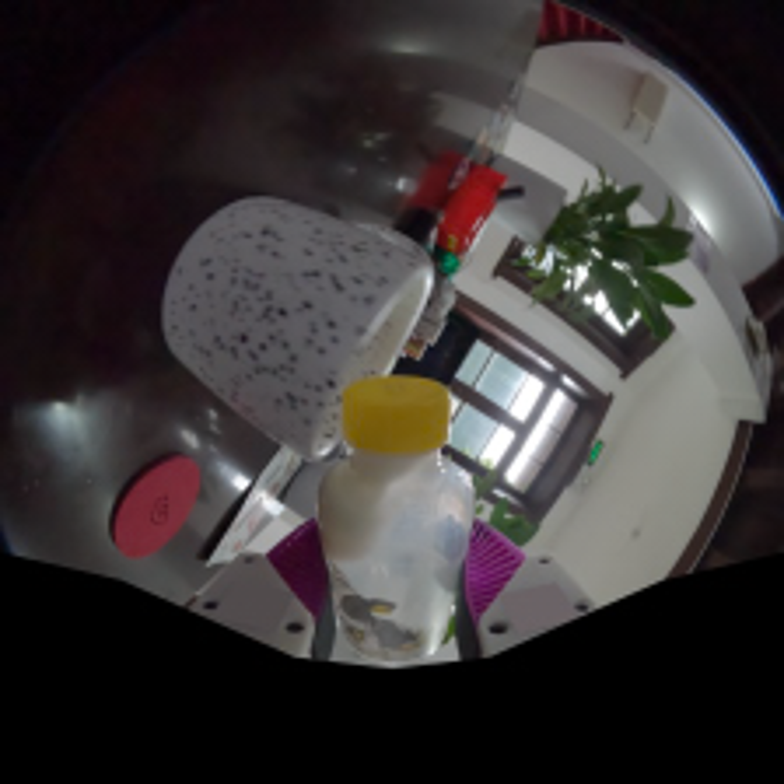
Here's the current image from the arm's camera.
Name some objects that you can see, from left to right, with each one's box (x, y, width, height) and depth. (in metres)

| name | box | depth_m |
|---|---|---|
| white speckled cup | [161, 196, 273, 262] | 0.078 |
| red package | [438, 164, 70, 92] | 0.357 |

